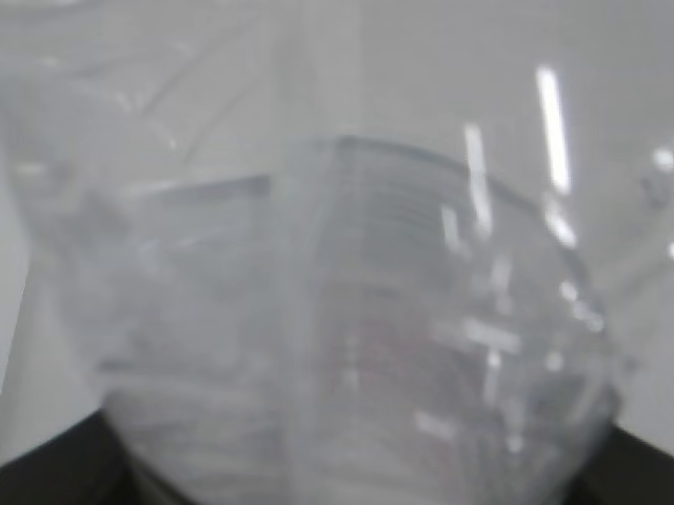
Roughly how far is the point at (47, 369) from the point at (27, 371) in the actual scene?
1.5 cm
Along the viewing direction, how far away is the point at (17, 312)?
41.6 cm
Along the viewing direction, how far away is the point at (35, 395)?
42.3 cm
